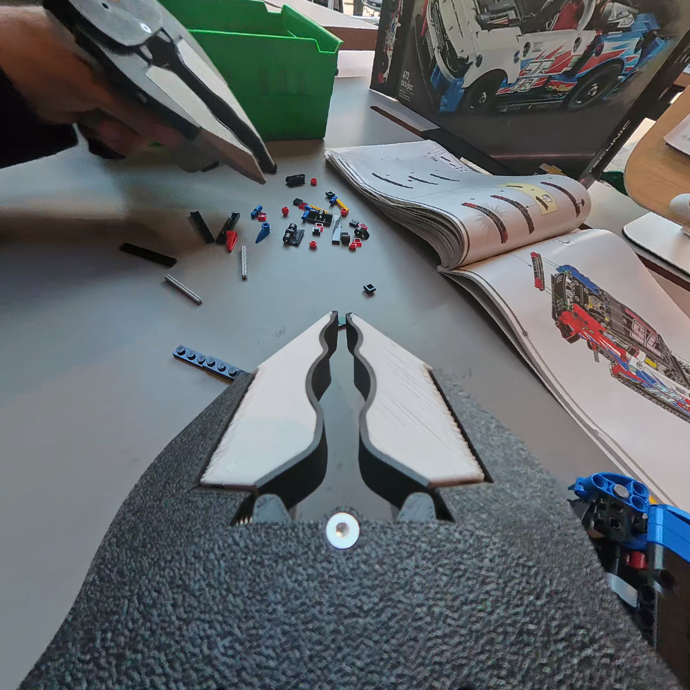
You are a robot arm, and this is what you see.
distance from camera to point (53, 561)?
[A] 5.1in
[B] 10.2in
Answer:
A
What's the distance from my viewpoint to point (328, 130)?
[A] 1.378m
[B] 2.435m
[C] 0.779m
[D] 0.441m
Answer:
D
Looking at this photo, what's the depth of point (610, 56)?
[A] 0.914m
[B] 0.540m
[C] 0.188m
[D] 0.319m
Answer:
D
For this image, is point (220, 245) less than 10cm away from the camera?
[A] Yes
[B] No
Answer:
B
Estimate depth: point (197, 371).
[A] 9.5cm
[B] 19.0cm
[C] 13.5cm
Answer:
B
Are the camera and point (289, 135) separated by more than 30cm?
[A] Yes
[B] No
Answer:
A
